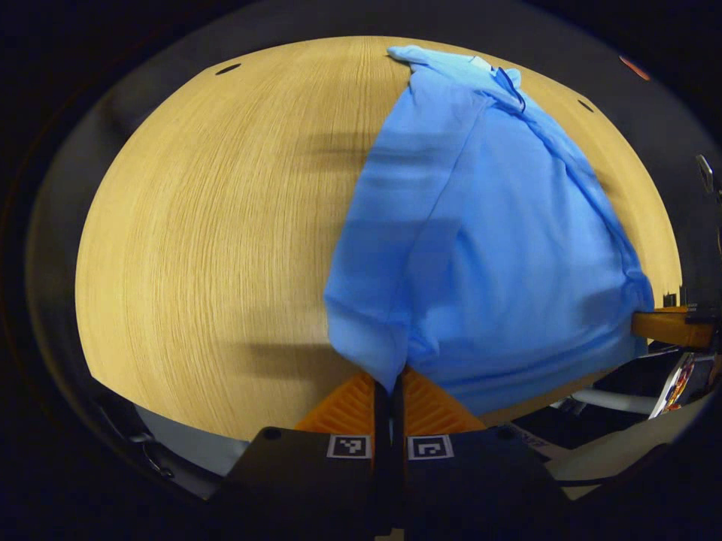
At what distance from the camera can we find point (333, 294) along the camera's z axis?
149mm

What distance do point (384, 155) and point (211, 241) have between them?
0.15 m

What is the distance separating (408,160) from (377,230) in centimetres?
7.2

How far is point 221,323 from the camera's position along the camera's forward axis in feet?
0.49

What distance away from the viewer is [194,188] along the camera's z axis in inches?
6.68

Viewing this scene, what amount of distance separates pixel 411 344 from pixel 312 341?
6.2 centimetres

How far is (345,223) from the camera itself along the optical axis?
0.522 ft

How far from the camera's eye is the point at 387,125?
17.6 centimetres

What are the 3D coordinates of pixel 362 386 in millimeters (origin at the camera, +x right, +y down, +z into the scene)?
(-1, 70, 114)

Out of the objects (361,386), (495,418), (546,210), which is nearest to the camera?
(361,386)

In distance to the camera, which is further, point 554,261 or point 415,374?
point 554,261

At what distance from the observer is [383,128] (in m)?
0.18

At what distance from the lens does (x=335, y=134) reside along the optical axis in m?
0.18

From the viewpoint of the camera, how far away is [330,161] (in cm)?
17.1

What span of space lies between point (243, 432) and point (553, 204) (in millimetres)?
353

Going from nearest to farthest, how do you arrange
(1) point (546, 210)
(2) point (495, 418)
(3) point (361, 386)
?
(3) point (361, 386)
(2) point (495, 418)
(1) point (546, 210)

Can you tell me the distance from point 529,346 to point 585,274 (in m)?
0.10

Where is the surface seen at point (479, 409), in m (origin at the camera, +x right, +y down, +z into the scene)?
(0.085, 0.119, 0.135)

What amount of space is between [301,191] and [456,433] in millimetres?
185

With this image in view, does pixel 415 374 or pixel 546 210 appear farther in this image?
pixel 546 210

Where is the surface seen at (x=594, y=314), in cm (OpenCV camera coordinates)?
(21.6, 4.6, 14.1)

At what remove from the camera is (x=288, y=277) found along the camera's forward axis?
154mm

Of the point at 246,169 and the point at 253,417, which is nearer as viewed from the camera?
the point at 253,417
